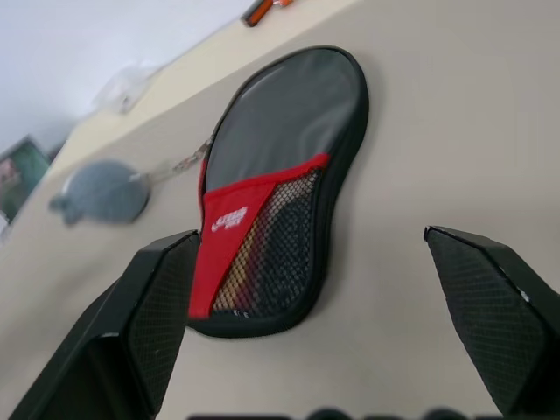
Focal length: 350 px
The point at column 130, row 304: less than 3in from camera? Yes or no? yes
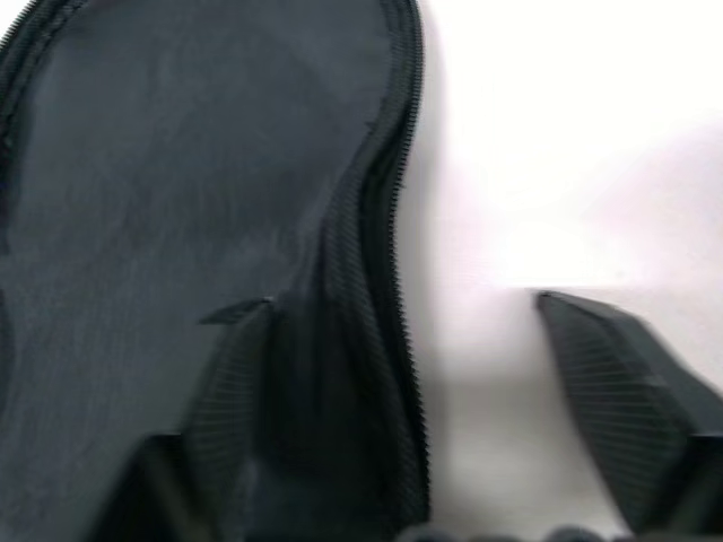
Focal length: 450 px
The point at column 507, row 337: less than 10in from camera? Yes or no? yes
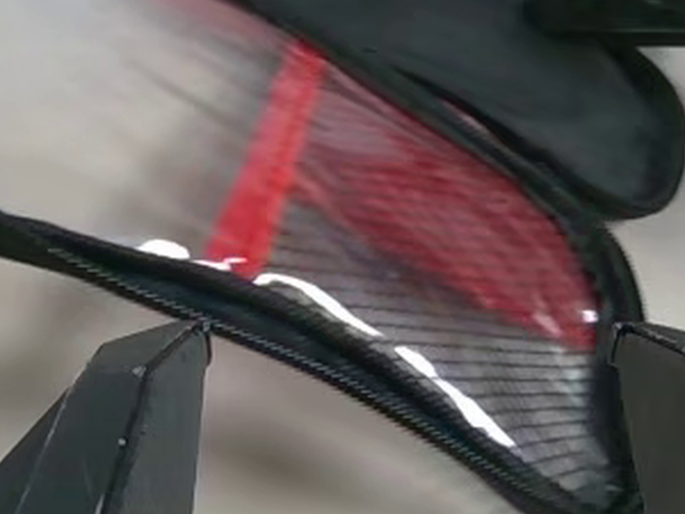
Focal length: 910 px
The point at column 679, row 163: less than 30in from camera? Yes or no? yes
